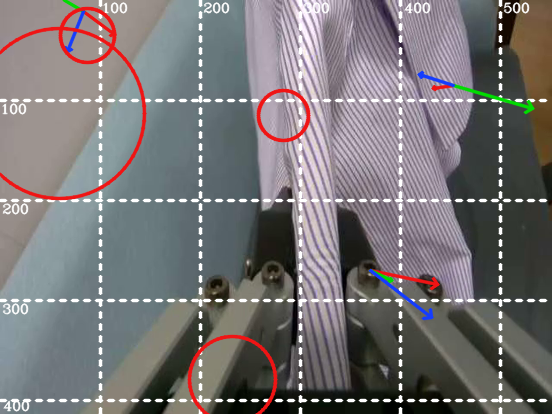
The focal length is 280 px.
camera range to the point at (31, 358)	0.345 m
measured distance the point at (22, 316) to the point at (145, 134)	0.264 m
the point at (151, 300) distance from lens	0.475 m
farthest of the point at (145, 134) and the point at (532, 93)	the point at (532, 93)
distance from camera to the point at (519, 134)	0.561 m
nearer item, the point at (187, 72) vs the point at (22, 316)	the point at (22, 316)
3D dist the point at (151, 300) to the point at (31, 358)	0.161 m
